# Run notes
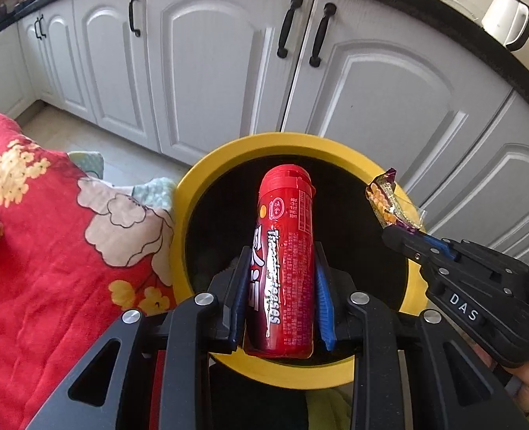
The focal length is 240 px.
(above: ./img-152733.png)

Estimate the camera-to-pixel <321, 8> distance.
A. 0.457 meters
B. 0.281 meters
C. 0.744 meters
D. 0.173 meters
B
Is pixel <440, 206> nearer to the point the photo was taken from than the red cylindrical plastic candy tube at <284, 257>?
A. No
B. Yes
A
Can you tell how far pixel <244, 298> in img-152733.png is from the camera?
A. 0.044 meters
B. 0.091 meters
B
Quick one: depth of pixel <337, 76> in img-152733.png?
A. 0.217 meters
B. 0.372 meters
B
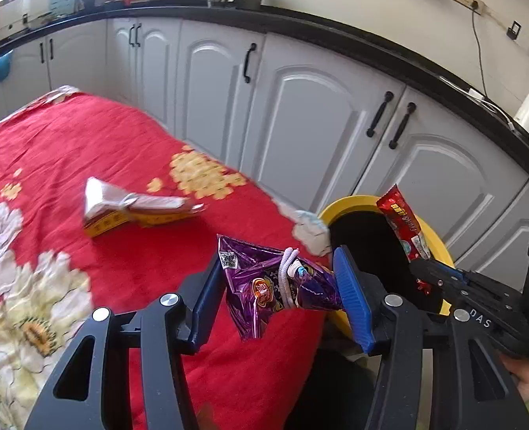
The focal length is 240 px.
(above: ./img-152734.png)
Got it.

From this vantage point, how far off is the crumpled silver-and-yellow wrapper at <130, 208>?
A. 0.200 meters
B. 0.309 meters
A
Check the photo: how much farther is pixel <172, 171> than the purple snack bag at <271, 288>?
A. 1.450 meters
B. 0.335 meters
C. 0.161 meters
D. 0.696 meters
C
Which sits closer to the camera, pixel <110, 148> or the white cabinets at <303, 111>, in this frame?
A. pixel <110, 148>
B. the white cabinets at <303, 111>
A
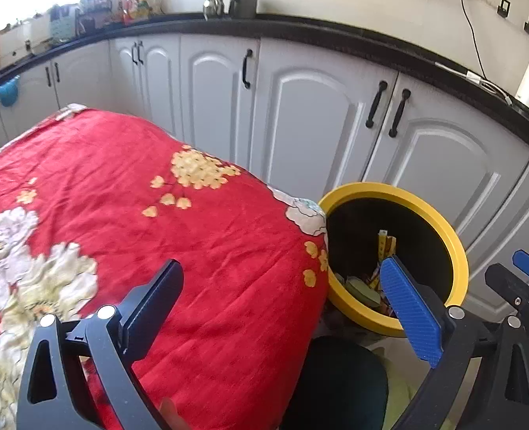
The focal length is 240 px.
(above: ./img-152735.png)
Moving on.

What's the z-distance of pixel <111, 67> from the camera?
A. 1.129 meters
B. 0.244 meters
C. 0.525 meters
A
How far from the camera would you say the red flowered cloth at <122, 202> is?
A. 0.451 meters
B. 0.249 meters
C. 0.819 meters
B
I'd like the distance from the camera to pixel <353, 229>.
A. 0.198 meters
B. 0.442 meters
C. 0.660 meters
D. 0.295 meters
B
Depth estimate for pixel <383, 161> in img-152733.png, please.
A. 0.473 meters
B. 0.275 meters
A
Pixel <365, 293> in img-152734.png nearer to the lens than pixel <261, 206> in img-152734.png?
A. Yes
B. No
A
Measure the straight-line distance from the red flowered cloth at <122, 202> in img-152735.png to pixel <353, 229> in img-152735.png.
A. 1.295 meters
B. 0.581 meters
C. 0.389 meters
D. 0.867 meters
C
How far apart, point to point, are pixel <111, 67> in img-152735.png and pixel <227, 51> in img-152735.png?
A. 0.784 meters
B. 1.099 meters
B
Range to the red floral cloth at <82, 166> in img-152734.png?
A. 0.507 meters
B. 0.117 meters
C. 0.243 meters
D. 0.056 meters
C
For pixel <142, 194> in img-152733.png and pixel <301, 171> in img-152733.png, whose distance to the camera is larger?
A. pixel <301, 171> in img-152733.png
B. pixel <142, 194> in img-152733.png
B
